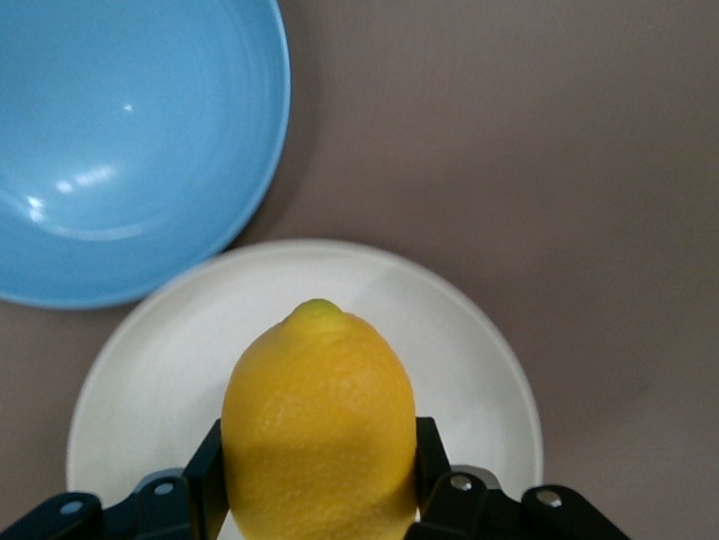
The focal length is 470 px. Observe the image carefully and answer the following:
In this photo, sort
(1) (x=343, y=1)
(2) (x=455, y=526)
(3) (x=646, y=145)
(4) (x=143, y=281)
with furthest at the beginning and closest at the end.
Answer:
(3) (x=646, y=145)
(1) (x=343, y=1)
(4) (x=143, y=281)
(2) (x=455, y=526)

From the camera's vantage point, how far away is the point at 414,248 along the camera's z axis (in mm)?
237

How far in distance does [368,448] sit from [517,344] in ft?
0.490

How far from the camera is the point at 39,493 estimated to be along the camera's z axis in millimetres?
234

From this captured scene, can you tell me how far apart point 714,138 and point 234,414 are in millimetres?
275

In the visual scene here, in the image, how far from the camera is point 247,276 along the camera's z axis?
0.208 metres

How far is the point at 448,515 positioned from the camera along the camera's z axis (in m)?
0.099

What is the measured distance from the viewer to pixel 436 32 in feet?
0.751

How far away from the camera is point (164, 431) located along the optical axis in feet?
0.721

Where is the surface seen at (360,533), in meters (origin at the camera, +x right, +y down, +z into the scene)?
(0.000, 0.068, 0.121)

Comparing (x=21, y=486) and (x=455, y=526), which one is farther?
(x=21, y=486)

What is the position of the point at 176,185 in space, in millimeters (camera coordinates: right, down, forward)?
(-85, -39, 217)

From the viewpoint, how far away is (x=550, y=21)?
233 mm

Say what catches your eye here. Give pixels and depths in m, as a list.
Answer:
- lemon (317,424): 0.121 m

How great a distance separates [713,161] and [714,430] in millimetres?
147

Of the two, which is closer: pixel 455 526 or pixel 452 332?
pixel 455 526

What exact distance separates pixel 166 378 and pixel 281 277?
0.071 meters

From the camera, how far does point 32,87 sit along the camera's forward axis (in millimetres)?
210
